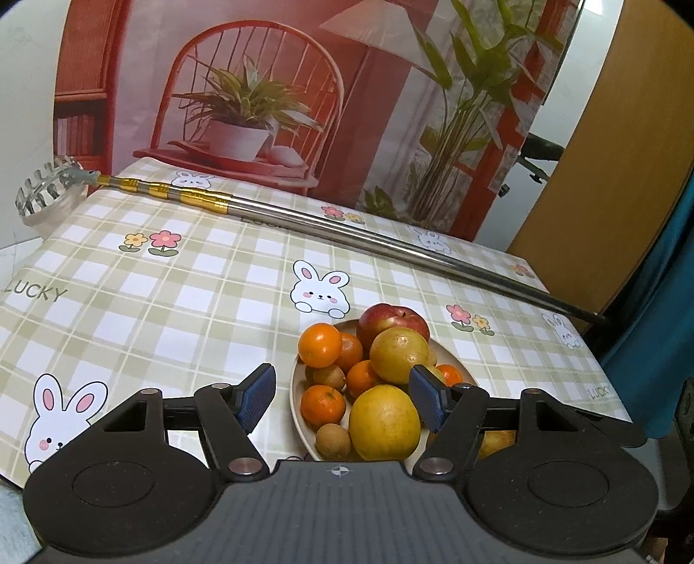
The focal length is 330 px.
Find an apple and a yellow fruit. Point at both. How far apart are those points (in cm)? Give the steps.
Apple: pixel (379, 318), depth: about 28.6 cm
Yellow fruit: pixel (398, 349), depth: about 23.7 cm
Gap across the image: about 2.1 cm
Depth gap = 28.6 - 23.7 = 4.9 cm
Distance = sqrt(gap across the image^2 + depth gap^2) = sqrt(2.1^2 + 4.9^2) = 5.3 cm
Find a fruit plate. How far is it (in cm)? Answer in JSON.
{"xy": [297, 384], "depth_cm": 24.6}
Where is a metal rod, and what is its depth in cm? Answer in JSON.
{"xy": [217, 202], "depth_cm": 42.4}
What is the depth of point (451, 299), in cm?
45.6
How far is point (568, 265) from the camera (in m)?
0.647
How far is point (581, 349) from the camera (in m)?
0.479
